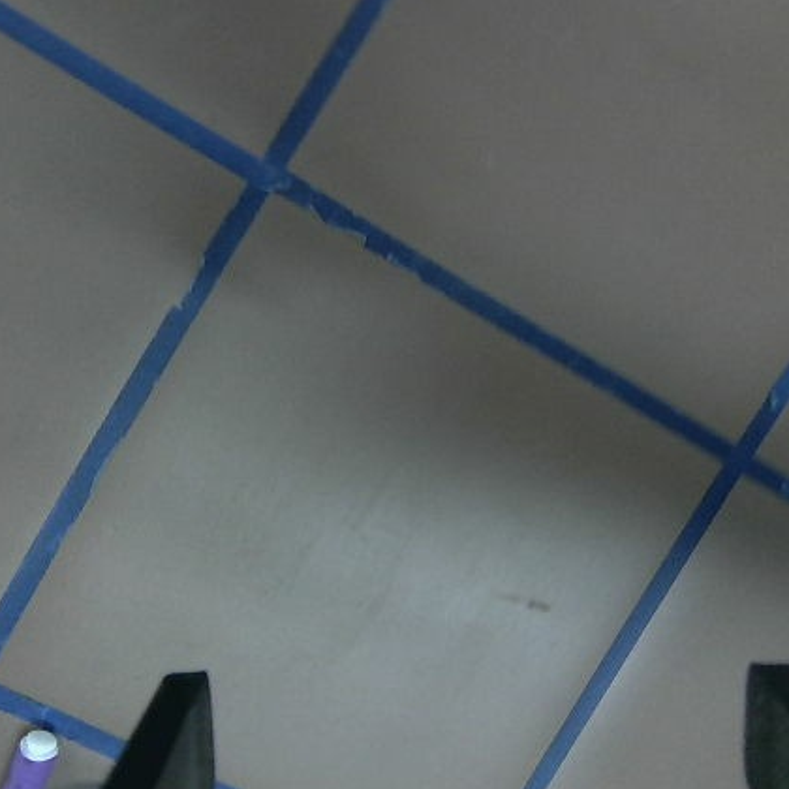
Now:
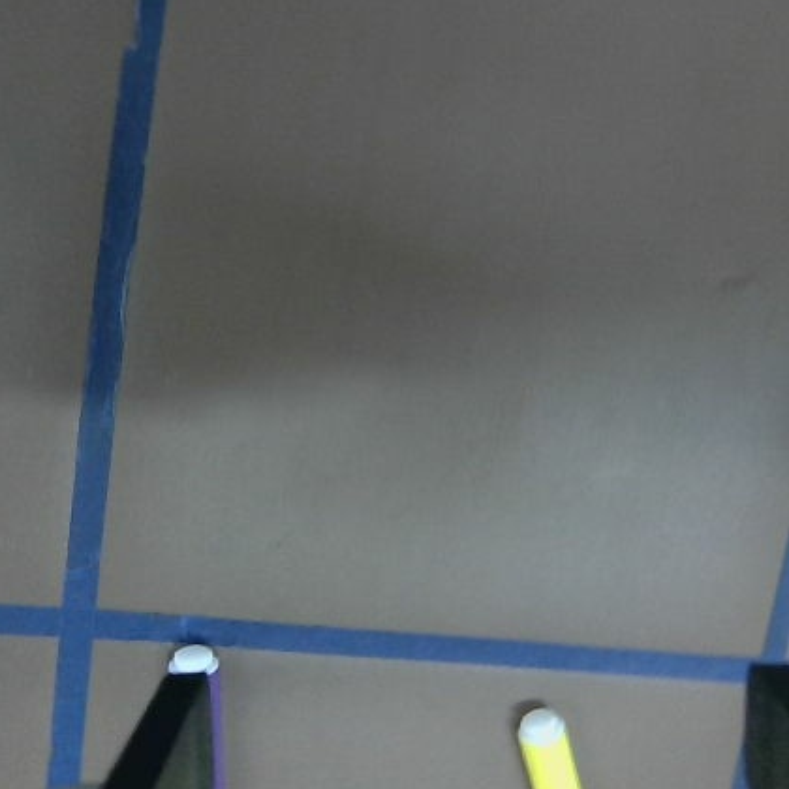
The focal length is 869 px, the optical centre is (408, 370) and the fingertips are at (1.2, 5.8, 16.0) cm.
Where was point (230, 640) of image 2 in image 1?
[73, 736]
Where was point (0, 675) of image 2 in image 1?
out of view
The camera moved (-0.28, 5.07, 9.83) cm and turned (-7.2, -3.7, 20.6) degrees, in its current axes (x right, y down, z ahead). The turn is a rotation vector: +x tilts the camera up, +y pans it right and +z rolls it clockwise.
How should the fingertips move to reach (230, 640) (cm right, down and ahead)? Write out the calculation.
Same point in image 1: (73, 736)
Lens distortion: small
Corrected for the turn = (73, 736) rotated by (7.2, 3.7, -20.6) degrees = (270, 687)
Shift in y = 687 − 640 = 47 px
Pixels from centre = 687 − 370 = 317 px
Depth = (focal length × move down − pixels from centre × move ahead) ÷ shift = (869 × 5.07 − 317 × 9.83) ÷ 47 = (4405.83 − 3116.11) ÷ 47 = 1289.72 ÷ 47 = 27.4 cm
Right of the camera = (x − centre x) × depth ÷ focal length = (230 − 408) × 27.4 ÷ 869 = -5.6 cm
Down from the camera = (y − centre y) × depth ÷ focal length = (640 − 370) × 27.4 ÷ 869 = 8.5 cm
From the fingertips = (right, down, depth) − fingertips = (-5.6, 8.5, 27.4) − (1.2, 5.8, 16.0) = (-6.8, 2.7, 11.4) cm
Between the fingers? no
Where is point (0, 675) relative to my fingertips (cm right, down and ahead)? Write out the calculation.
Same point in image 1: out of view, so can't triangulate
Depth by eye ≈ 26.1 cm
Right of the camera = (x − centre x) × depth ÷ focal length = (0 − 408) × 26.1 ÷ 869 = -12.3 cm
Down from the camera = (y − centre y) × depth ÷ focal length = (675 − 370) × 26.1 ÷ 869 = 9.2 cm
From the fingertips = (right, down, depth) − fingertips = (-12.3, 9.2, 26.1) − (1.2, 5.8, 16.0) = (-13.5, 3.4, 10.1) cm
Between the fingers? no
